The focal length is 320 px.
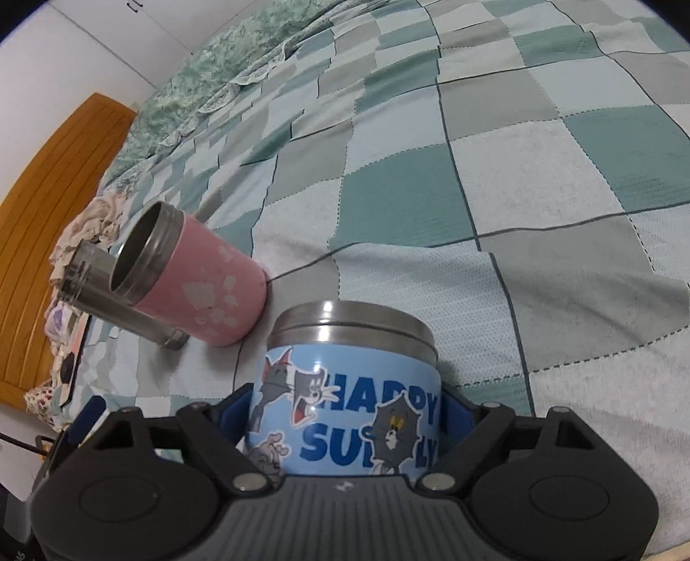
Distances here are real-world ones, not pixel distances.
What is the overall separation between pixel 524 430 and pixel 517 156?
18.7 centimetres

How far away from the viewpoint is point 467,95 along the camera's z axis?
23.3 cm

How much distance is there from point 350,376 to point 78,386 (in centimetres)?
71.2

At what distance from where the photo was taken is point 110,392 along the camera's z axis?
0.354 m

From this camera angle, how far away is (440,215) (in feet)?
0.640

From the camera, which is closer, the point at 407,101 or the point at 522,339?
the point at 522,339

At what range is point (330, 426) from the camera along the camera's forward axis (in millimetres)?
87

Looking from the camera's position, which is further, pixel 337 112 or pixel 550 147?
pixel 337 112

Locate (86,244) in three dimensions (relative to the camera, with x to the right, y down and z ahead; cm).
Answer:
(-23.9, -6.2, 21.6)

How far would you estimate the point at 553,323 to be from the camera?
0.426 ft

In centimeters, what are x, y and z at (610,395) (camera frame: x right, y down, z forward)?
(11.5, 3.7, 10.1)

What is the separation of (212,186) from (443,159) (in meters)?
0.349

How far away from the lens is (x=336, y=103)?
34.3cm

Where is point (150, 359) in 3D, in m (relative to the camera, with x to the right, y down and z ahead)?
(-0.230, 0.055, 0.321)

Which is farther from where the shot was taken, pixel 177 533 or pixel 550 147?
pixel 550 147

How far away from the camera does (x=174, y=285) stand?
0.185m

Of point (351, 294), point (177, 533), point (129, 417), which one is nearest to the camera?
point (177, 533)

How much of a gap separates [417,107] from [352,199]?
0.409ft

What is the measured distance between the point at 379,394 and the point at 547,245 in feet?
0.413

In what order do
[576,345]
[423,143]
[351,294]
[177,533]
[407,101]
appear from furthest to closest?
1. [407,101]
2. [423,143]
3. [351,294]
4. [576,345]
5. [177,533]

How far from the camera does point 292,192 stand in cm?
30.3

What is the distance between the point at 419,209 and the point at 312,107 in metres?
0.280

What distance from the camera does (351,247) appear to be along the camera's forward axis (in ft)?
0.695
